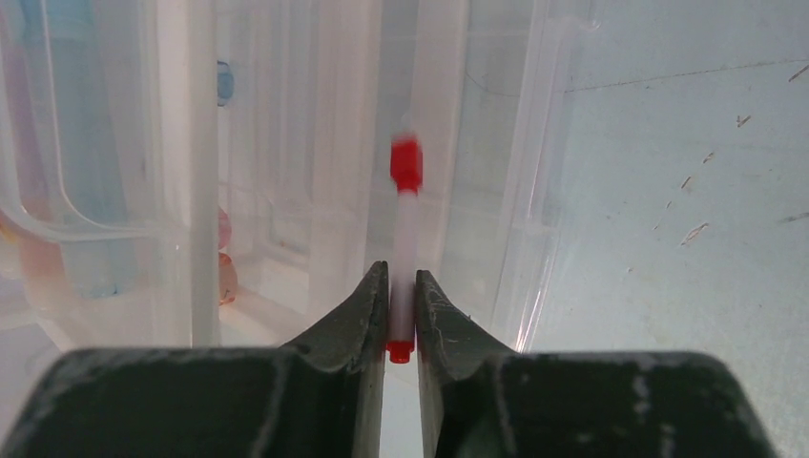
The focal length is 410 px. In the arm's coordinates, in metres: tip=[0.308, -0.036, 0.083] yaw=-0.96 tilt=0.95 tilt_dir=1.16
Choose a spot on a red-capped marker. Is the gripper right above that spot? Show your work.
Red-capped marker: at (400, 298)
Spot straight below the gripper: (490, 250)
Error right in the image: about 0.010 m, ignoring height (the point only appears left of the landing spot because of the viewpoint)
Error up in the image: about -0.002 m
Image right, in the arm's axes = (cos(yaw), sin(yaw)) = (cos(-0.96), sin(-0.96)) = (0.574, -0.819)
Image up, in the arm's axes = (-sin(yaw), cos(yaw)) = (0.819, 0.574)
Move = error right * image right + error up * image up = 0.010 * (0.574, -0.819) + (-0.002) * (0.819, 0.574) = (0.004, -0.009) m
Target = tip + move = (0.308, -0.036) + (0.004, -0.009) = (0.312, -0.045) m
Distance to move = sqrt(0.004^2 + (-0.009)^2) = 0.010 m
Lined up (within 0.02 m)? 0.010 < 0.02, so yes
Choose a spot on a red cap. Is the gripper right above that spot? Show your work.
Red cap: at (400, 347)
Spot straight below the gripper: (490, 250)
Error right in the image: about 0.014 m, ignoring height (the point only appears left of the landing spot because of the viewpoint)
Error up in the image: about -0.016 m
Image right, in the arm's axes = (cos(yaw), sin(yaw)) = (cos(-0.96), sin(-0.96)) = (0.574, -0.819)
Image up, in the arm's axes = (-sin(yaw), cos(yaw)) = (0.819, 0.574)
Move = error right * image right + error up * image up = 0.014 * (0.574, -0.819) + (-0.016) * (0.819, 0.574) = (-0.005, -0.021) m
Target = tip + move = (0.308, -0.036) + (-0.005, -0.021) = (0.303, -0.057) m
Distance to move = sqrt((-0.005)^2 + (-0.021)^2) = 0.022 m
Lined up (within 0.02 m)? 0.022 >= 0.02, so no
